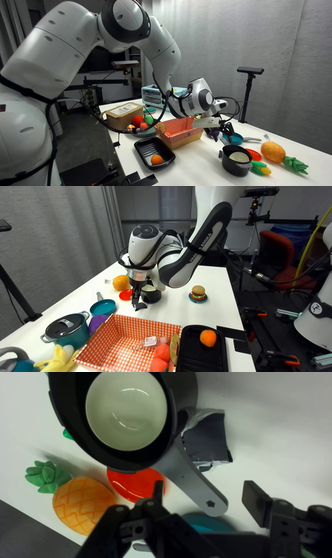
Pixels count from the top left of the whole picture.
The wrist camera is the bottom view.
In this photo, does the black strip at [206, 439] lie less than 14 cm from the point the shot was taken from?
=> No
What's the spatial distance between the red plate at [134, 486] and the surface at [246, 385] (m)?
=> Approximately 0.203 m
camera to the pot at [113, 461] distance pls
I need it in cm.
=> Approximately 17.8 cm
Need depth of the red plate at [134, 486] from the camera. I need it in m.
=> Approximately 0.296 m
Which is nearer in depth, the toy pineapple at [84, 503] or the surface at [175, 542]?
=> The surface at [175, 542]
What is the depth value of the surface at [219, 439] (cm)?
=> Approximately 20.1 cm
